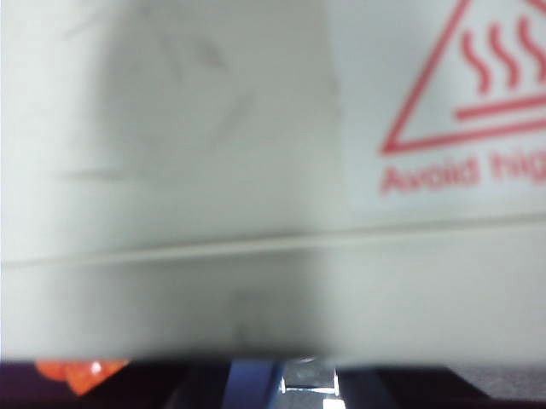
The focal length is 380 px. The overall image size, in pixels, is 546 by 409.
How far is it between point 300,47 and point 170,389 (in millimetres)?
78

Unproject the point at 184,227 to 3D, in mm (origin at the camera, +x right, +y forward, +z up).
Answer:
(-24, 95, -6)

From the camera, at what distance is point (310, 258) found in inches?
3.53

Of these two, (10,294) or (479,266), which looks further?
(10,294)

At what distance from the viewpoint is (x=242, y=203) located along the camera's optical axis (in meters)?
0.09

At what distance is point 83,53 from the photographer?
102mm

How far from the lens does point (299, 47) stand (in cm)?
9.0

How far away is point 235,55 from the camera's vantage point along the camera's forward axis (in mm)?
93

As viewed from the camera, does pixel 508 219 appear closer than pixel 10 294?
Yes

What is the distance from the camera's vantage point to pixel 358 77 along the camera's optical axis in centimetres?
8.8

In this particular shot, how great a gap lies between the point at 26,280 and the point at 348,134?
0.09m

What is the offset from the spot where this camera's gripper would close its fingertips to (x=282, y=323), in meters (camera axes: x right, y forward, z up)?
(0.000, -0.033, 0.001)

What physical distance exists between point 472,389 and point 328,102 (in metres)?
0.06

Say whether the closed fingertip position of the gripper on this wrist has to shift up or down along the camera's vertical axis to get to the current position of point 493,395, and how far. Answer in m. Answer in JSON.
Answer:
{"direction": "down", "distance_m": 0.078}

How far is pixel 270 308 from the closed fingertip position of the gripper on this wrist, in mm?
33

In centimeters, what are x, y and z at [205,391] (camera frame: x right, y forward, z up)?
(-1.7, 8.8, -4.3)

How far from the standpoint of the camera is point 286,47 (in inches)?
3.57

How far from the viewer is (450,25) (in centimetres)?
8.6

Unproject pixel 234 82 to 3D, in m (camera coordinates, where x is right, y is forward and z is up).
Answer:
(-0.011, 0.093, 0.029)

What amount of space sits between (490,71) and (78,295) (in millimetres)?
113

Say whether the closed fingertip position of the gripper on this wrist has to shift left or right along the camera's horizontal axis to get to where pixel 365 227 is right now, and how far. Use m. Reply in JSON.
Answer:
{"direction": "right", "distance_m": 0.019}

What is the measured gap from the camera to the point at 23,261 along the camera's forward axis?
10.4 centimetres

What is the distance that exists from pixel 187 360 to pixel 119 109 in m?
0.06
